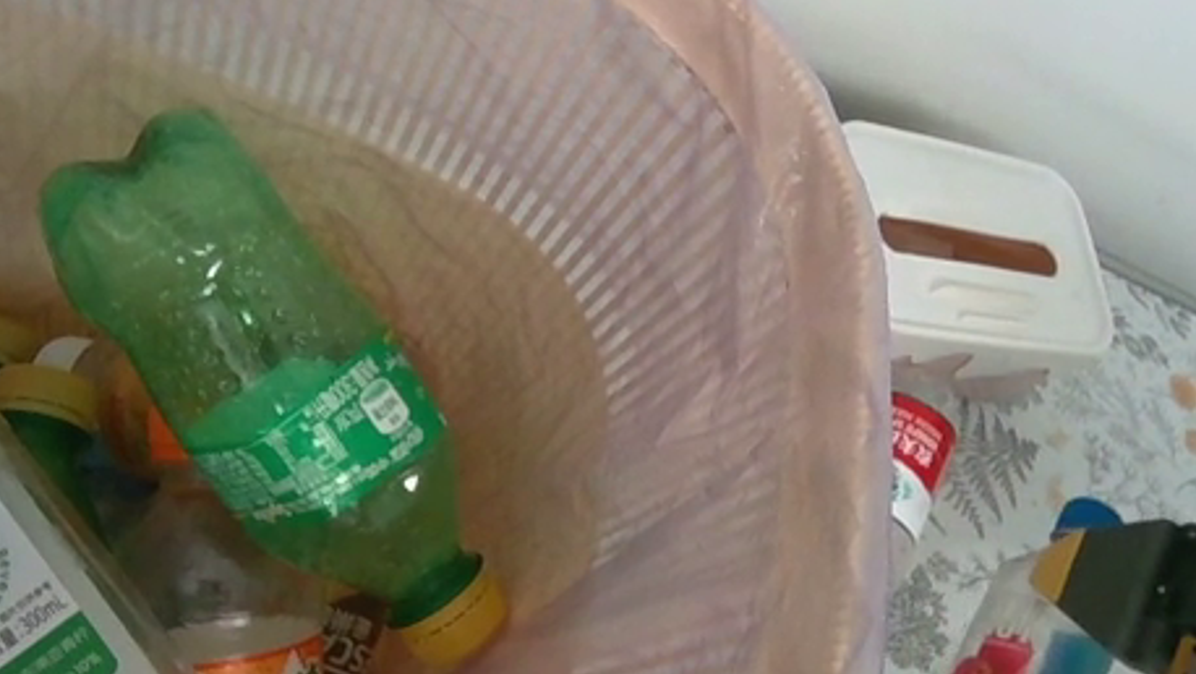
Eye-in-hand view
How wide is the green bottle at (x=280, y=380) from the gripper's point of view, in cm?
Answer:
approximately 5.8 centimeters
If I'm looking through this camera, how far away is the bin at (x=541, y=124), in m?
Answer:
approximately 0.256 meters
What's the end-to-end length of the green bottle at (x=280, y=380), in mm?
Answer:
approximately 156 millimeters
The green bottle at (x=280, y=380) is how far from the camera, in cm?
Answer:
approximately 24.9 centimeters
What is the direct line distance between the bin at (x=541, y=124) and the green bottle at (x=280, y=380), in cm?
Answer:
approximately 9.0 centimeters
